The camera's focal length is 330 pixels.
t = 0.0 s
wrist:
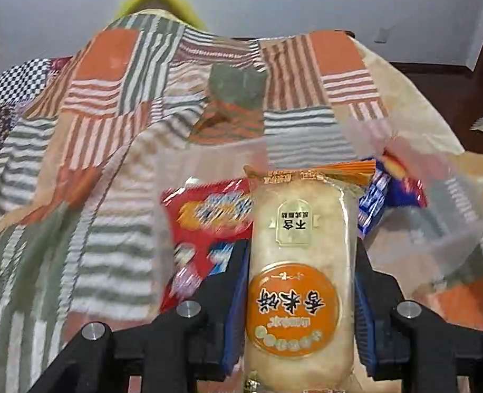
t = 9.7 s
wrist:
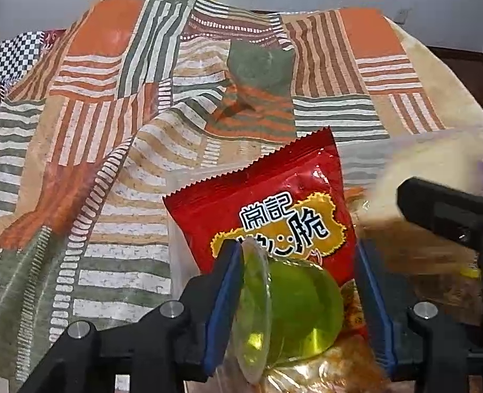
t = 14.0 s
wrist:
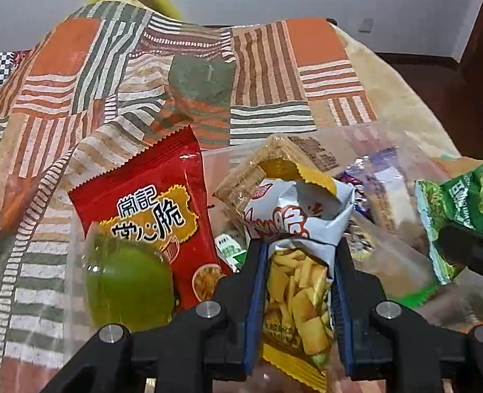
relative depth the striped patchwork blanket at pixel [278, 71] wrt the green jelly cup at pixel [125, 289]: 16.1 in
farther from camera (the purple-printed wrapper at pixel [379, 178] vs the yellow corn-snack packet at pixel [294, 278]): the purple-printed wrapper
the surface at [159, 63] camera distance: 18.4 in
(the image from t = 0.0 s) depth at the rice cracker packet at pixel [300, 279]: 3.7 in
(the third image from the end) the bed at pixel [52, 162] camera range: 18.3 in
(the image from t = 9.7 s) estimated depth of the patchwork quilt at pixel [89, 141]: 16.2 in
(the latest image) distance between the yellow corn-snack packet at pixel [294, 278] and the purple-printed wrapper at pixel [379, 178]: 4.5 in
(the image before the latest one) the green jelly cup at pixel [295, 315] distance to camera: 4.5 in
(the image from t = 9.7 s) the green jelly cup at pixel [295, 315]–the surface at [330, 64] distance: 19.3 in
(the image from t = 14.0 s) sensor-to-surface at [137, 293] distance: 5.4 in
